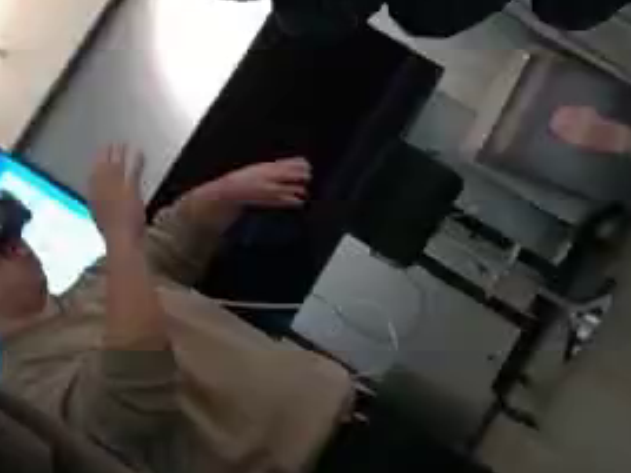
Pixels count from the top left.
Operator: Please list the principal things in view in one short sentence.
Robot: The view includes a person with raised hands, a bright screen, a pale cable, a dark chair-like object and pale flat surfaces.
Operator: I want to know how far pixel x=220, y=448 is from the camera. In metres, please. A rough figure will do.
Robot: 1.2 m
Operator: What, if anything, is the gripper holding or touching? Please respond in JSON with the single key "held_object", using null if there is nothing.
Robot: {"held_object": null}
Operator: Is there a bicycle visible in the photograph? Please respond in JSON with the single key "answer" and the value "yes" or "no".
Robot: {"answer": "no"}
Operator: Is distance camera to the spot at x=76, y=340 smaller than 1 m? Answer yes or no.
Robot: No
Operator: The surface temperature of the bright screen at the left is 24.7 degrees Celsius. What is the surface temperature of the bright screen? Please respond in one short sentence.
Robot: The surface temperature of the bright screen is 24.7 degrees Celsius.
